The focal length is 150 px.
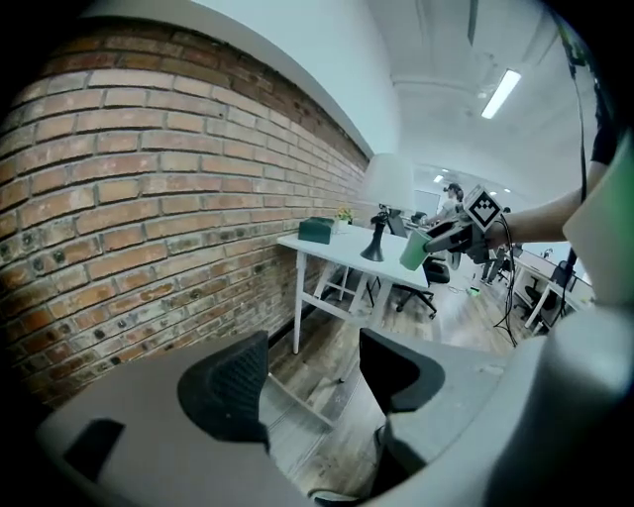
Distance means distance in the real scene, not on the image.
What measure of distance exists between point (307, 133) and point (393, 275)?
0.776 m

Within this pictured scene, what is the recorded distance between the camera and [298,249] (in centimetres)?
59.8

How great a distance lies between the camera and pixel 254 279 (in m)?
0.661

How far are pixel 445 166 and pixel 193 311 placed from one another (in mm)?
4244

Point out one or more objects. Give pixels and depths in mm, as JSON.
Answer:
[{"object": "cup", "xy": [416, 251], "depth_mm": 320}]

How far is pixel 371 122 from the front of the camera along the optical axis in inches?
36.55

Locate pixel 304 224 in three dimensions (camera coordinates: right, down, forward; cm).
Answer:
(-4.9, -14.0, 64.7)

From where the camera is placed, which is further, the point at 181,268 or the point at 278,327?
the point at 278,327

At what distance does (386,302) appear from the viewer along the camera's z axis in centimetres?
156.9

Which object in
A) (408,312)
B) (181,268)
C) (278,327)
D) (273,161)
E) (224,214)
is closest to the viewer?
(181,268)

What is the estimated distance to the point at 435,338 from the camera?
1.104 meters

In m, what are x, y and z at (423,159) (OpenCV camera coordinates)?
(2.333, -2.096, 2.518)

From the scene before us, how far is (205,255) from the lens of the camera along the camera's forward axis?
0.442m

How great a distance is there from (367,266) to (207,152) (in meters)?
0.621

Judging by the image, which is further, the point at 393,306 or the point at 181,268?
the point at 393,306

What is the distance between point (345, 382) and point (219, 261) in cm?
95.3

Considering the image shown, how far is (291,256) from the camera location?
0.853 meters

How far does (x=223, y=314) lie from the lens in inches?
22.01
